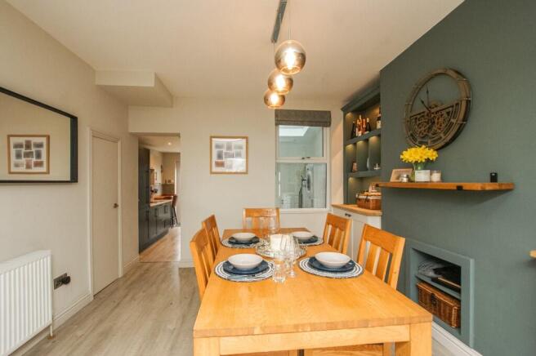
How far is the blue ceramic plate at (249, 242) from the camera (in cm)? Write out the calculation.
Edges: (227, 241), (259, 240)
Actual size ≈ 26.9 cm
Apparent size = √((259 − 227)² + (241 − 240)²) = 32 px
Focal length ≈ 220 px
Distance from the camera = focal length × actual size / apparent size = 220 × 26.9 / 32 = 184.9 cm
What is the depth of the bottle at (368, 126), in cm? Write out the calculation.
Edges: (367, 117), (367, 132)
Actual size ≈ 22.1 cm
Apparent size = 132 − 117 = 15 px
Distance from the camera = focal length × actual size / apparent size = 220 × 22.1 / 15 = 324.1 cm
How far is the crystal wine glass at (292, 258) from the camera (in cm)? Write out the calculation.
Edges: (292, 235), (292, 277)
Actual size ≈ 24.8 cm
Apparent size = 277 − 235 = 42 px
Distance from the camera = focal length × actual size / apparent size = 220 × 24.8 / 42 = 129.9 cm
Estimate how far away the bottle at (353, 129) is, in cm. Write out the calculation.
Edges: (353, 121), (352, 138)
Actual size ≈ 26.4 cm
Apparent size = √((353 − 352)² + (138 − 121)²) = 17 px
Distance from the camera = focal length × actual size / apparent size = 220 × 26.4 / 17 = 341.6 cm
